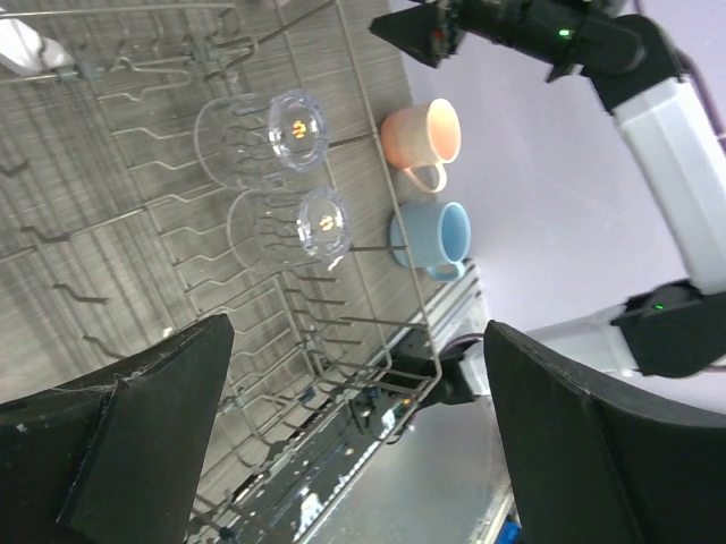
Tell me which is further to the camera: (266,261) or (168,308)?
(266,261)

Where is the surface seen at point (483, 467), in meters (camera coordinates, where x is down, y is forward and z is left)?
(0.405, 0.923, -0.252)

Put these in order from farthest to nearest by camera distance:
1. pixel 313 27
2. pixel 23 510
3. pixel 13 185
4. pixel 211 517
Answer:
pixel 313 27 > pixel 211 517 > pixel 13 185 > pixel 23 510

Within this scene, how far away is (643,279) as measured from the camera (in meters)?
0.712

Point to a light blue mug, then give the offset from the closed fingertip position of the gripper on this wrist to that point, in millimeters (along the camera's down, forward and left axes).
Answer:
[433, 238], offset (-67, 480, -102)

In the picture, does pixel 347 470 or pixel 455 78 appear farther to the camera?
pixel 455 78

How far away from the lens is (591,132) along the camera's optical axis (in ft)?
2.138

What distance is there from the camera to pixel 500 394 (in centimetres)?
13.0

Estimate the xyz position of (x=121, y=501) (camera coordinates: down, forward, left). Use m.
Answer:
(0.042, 0.082, 0.045)

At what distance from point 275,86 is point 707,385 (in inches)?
32.34

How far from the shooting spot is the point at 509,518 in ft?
3.379

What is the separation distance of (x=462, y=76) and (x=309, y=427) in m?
0.587

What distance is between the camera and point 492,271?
87.1cm

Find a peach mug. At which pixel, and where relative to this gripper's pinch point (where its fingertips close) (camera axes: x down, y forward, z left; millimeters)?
(422,139), offset (-200, 455, -83)

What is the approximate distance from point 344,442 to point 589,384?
0.552m

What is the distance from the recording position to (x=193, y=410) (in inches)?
4.56

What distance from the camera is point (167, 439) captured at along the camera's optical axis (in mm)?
101

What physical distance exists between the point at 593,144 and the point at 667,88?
0.335m

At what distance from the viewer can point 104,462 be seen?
0.076 metres
